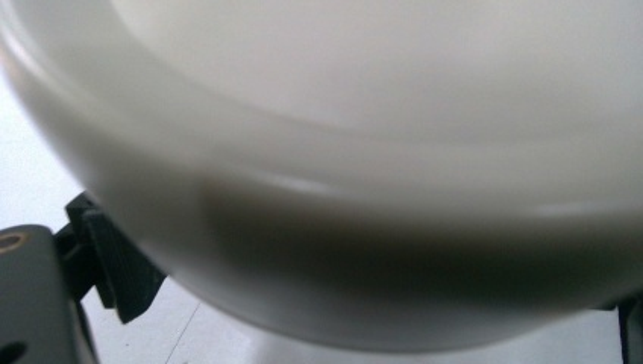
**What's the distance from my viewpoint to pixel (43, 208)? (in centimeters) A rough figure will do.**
roughly 19 cm

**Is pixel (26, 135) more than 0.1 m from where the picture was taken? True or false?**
true

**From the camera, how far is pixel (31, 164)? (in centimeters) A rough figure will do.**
roughly 20 cm

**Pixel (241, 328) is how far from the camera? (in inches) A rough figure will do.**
roughly 6 in

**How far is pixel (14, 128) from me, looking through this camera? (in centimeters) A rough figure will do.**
roughly 22 cm

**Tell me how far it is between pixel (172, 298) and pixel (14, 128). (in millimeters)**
roughly 168 mm

